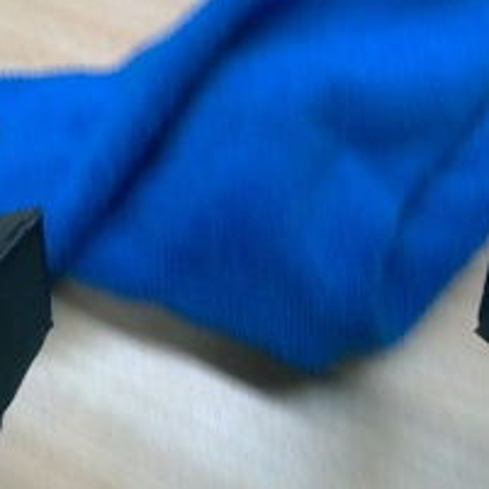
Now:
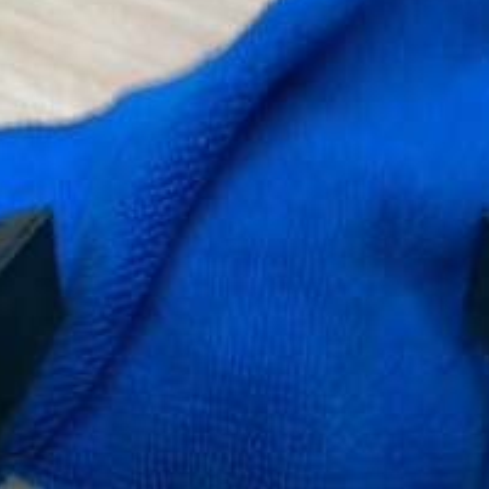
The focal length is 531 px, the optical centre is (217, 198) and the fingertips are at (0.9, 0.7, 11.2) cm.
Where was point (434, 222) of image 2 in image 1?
[362, 119]
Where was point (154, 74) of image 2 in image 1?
[156, 29]
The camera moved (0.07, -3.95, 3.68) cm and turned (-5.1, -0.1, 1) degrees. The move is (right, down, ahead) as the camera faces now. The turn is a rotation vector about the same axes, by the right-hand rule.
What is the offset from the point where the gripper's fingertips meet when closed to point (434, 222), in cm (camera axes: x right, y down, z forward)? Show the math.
Same point in image 1: (362, 119)
Lens distortion: small
Corrected for the turn = (362, 119) rotated by (5.1, 0.1, -1) degrees = (364, 67)
Disparity in y = 67 - 222 = -155 px
Pixels from centre = 67 - 198 = -131 px
Depth = (focal length × move down - pixels from centre × move ahead) / disparity = (531 × (-3.95) - (-131) × 3.68) / (-155) = (-2097.45 - (-482.08)) / (-155) = -1615.37 / (-155) = 10.4 cm
Right of the camera = (x - centre x) × depth / focal length = (434 - 217) × 10.4 / 531 = 4.3 cm
Down from the camera = (y - centre y) × depth / focal length = (222 - 198) × 10.4 / 531 = 0.5 cm
From the fingertips = (right, down, depth) - fingertips = (4.3, 0.5, 10.4) - (0.9, 0.7, 11.2) = (3.4, -0.2, -0.8) cm
Is that point where the fingertips would close? maybe
